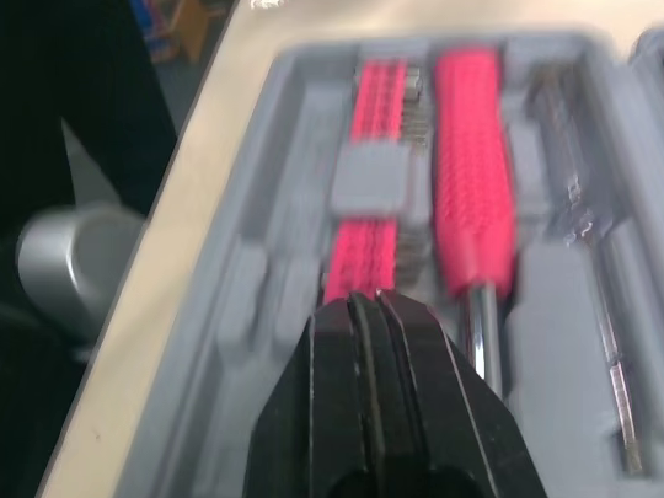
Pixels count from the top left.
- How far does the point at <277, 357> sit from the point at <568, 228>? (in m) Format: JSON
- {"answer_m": 0.079}
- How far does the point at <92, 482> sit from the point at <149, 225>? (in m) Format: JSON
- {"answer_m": 0.075}
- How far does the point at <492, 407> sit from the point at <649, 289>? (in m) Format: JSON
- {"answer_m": 0.068}
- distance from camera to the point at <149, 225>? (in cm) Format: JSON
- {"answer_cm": 15.2}
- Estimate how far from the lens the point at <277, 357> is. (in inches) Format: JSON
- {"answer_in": 4.3}
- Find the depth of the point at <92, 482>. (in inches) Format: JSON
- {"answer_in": 4.2}
